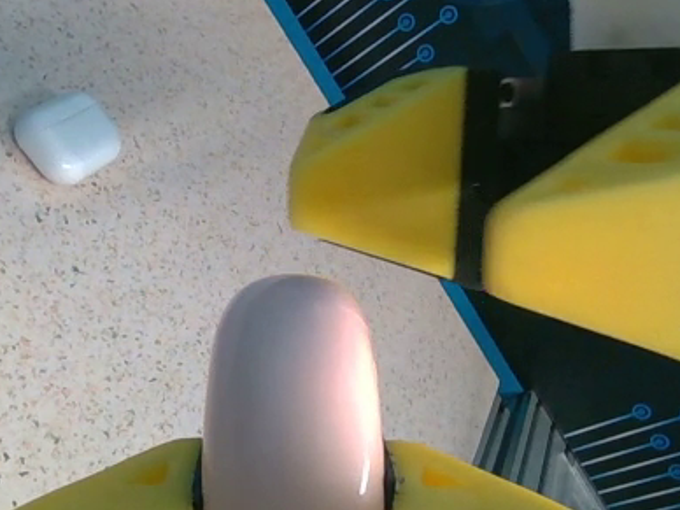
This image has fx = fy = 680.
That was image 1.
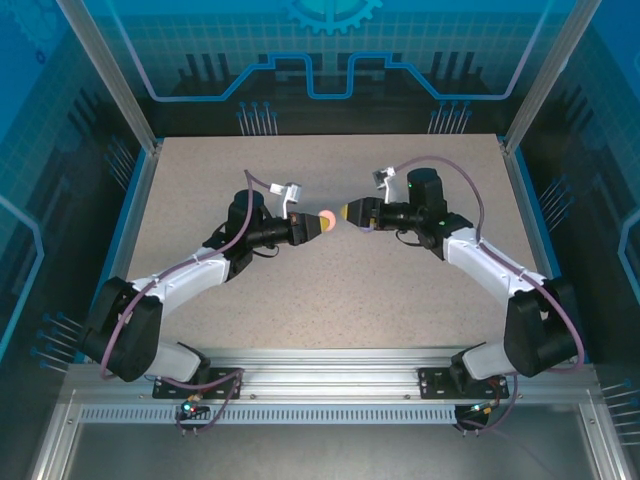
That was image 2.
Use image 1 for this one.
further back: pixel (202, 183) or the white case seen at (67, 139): Pixel (202, 183).
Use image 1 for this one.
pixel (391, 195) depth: 6.8 inches.
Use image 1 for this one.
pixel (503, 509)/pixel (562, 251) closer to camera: Pixel (503, 509).
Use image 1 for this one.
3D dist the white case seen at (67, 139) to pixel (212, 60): 8.6 inches.
